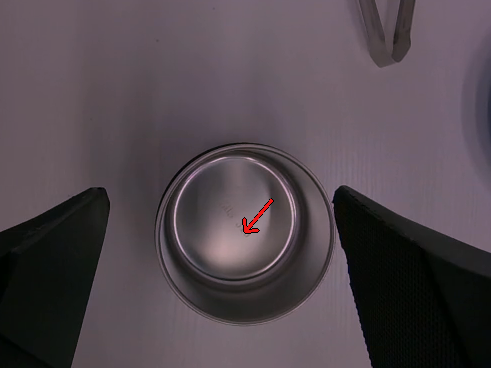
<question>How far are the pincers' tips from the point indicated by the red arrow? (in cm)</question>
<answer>17.1cm</answer>
